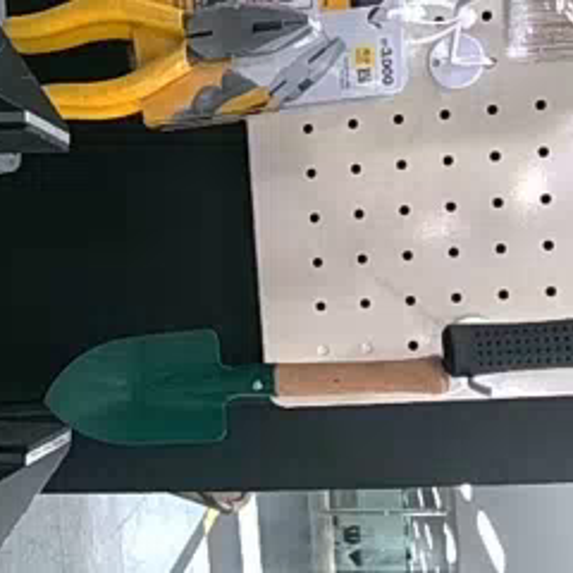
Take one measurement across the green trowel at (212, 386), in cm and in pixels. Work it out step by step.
True size: about 20.7 cm
Endpoints: (51, 386), (445, 386)
Size in pixels = 445 - 51 = 394 px
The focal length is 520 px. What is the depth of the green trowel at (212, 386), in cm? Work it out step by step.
Distance from the camera = focal length * true size / size in pixels = 520 * 20.7 / 394 = 27.3 cm
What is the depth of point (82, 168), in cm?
38.9
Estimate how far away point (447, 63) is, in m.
0.321
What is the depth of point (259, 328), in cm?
37.7
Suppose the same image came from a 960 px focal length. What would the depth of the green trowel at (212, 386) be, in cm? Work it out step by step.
Distance from the camera = focal length * true size / size in pixels = 960 * 20.7 / 394 = 50.4 cm
